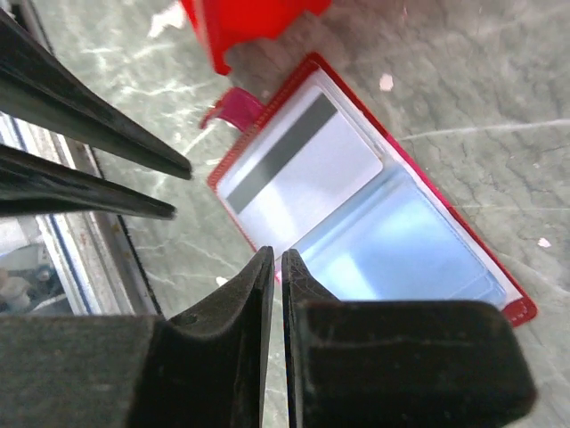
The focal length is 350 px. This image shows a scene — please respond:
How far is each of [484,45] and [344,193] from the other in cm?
8.7

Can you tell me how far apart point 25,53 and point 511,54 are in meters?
0.17

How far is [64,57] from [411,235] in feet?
1.00

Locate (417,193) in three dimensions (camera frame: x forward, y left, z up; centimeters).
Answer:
(16.5, -5.9, 0.8)

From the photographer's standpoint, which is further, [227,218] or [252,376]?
[227,218]

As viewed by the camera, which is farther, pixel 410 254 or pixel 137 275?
pixel 137 275

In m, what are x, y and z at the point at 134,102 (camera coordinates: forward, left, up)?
(0.252, 0.114, 0.079)

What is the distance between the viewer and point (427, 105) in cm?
15.8

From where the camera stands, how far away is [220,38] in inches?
6.04

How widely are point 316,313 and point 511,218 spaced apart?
0.15 m

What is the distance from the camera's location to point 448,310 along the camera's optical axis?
0.113 ft

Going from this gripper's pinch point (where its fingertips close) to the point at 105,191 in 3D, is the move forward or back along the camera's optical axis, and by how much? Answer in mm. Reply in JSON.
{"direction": "back", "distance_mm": 47}

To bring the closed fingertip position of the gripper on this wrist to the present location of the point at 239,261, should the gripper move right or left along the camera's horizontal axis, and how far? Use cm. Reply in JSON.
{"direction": "left", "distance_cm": 3.1}

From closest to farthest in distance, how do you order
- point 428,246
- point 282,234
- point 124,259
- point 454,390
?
point 454,390 → point 428,246 → point 282,234 → point 124,259

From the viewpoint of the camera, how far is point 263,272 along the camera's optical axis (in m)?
0.11

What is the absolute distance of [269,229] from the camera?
0.20m

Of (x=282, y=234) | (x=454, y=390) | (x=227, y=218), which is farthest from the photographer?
(x=227, y=218)

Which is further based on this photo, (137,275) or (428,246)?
(137,275)

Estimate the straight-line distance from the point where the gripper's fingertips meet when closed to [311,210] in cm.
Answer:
4.2

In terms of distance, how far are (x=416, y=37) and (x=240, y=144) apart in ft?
0.35

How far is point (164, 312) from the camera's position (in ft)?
0.89

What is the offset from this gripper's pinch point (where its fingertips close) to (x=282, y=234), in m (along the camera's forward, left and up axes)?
(0.048, 0.002, 0.004)

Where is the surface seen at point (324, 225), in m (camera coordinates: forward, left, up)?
(0.184, -0.017, -0.007)

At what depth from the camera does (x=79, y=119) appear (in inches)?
3.79

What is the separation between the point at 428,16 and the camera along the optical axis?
0.499 ft

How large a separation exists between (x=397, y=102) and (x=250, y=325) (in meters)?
0.13

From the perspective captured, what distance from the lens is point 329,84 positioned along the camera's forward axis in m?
0.17
